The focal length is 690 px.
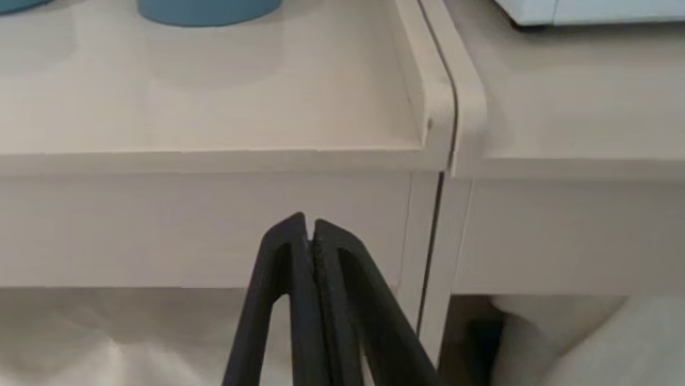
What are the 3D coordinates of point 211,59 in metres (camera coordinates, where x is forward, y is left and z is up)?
(0.479, 0.091, 0.092)

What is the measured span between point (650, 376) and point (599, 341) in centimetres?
5.8

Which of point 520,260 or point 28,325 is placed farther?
point 28,325

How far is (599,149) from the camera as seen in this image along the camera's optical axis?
0.392 m

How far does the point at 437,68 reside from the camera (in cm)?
39.5

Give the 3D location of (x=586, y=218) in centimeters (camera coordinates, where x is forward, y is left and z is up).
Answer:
(41.0, -13.5, -1.5)

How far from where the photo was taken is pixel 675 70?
0.477 metres

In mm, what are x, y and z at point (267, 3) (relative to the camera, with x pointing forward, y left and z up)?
(550, 60, 145)

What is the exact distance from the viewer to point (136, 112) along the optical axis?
41.1 centimetres

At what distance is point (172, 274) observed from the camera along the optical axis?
0.425 meters

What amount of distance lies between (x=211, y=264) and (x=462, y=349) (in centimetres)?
55.8

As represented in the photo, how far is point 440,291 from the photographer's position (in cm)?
44.6

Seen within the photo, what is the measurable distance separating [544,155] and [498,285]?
95 millimetres

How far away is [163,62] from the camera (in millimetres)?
475

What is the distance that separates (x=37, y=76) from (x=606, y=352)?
20.08 inches

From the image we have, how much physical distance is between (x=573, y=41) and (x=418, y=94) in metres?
0.172

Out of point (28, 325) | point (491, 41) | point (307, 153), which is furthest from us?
point (28, 325)

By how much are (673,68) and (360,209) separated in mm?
230

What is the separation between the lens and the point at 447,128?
1.229ft

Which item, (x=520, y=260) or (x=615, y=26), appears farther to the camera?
(x=615, y=26)

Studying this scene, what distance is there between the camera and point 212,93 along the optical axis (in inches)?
17.10

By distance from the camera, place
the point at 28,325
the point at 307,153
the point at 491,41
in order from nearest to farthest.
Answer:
1. the point at 307,153
2. the point at 491,41
3. the point at 28,325

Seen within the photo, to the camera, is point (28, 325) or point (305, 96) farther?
point (28, 325)
